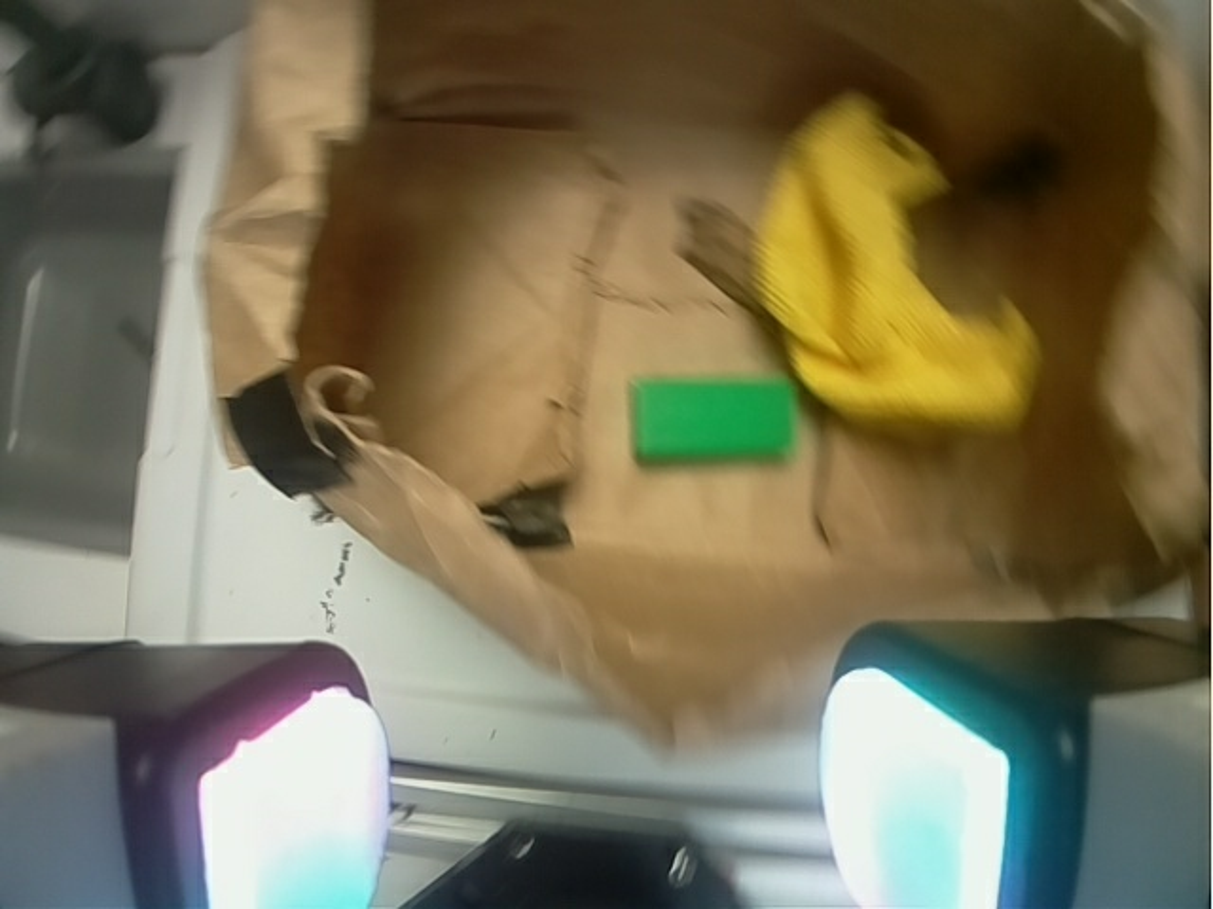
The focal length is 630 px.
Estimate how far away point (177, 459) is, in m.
0.243
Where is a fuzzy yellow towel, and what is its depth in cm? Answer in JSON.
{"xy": [878, 349], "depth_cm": 21.4}
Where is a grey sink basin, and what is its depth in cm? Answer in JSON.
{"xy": [82, 226], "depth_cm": 31.0}
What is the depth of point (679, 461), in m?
0.247
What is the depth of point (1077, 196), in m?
0.180
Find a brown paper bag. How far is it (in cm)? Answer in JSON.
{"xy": [489, 161], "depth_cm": 24.9}
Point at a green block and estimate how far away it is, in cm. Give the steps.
Pixel: (685, 417)
Endpoints: (633, 420), (793, 420)
Apparent size = 793 - 633 = 160 px
Actual size ≈ 6.1 cm
Distance = focal length × actual size / apparent size = 630 × 6.1 / 160 = 24.0 cm
